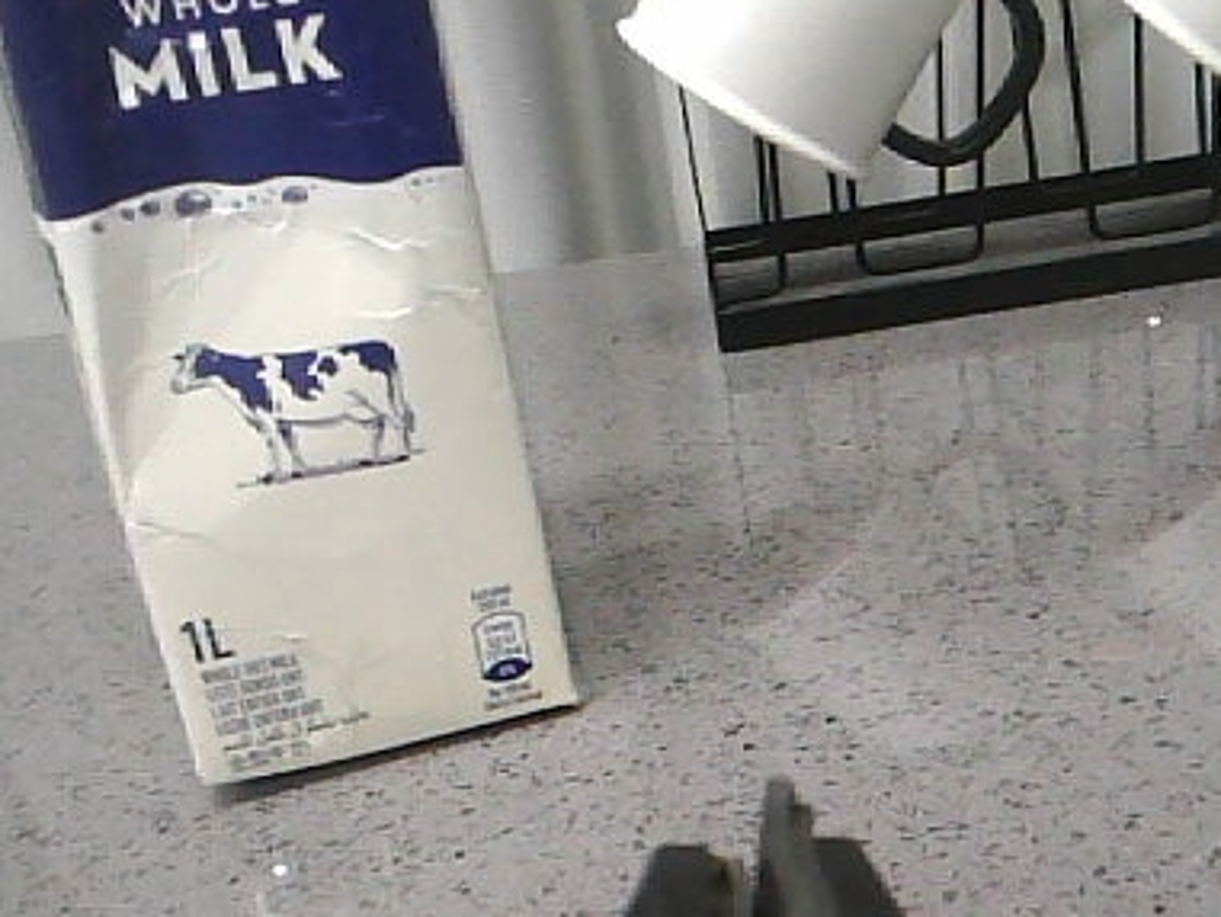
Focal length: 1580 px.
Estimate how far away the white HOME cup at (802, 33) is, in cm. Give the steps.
Actual span ~ 13.2 cm
Endpoints: (623, 33), (1043, 33)
Span in the image = 1043 - 623 = 420 px
Depth = focal length * actual span / span in the image = 1580 * 13.2 / 420 = 49.7 cm
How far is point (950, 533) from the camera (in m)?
0.38
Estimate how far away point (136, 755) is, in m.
0.34
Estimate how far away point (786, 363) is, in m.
0.52
